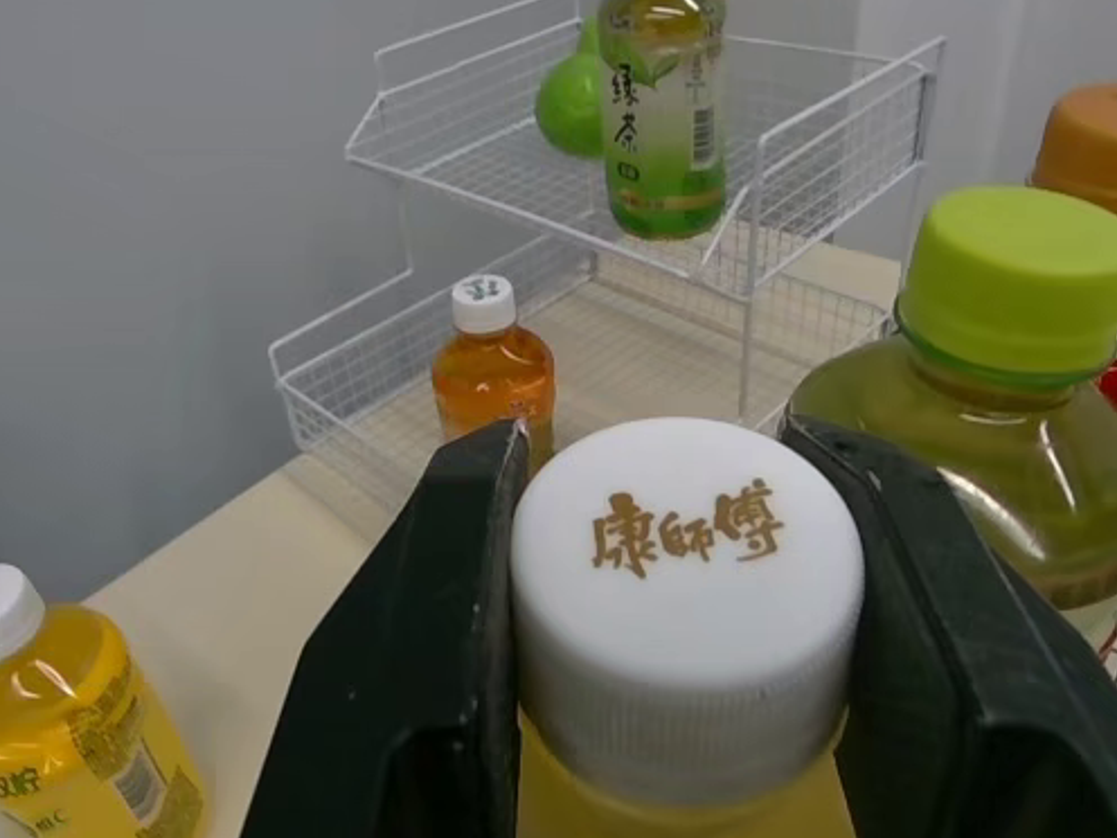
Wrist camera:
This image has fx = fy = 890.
<question>What depth does the camera see the white cap seen at 683,667 at?</question>
<answer>I'd say 6.7 cm.</answer>
<question>Quick one: is the white cap seen at 683,667 under 1.6 cm wide? Answer yes or no.</question>
<answer>No</answer>
<question>Report the depth value at the green-capped bottle seen at 658,21.</question>
<answer>It's roughly 38.6 cm from the lens.</answer>
<question>For the log: distance between the yellow bottle seen at 48,719 and the white cap seen at 683,667?</question>
<answer>My estimate is 30.0 cm.</answer>
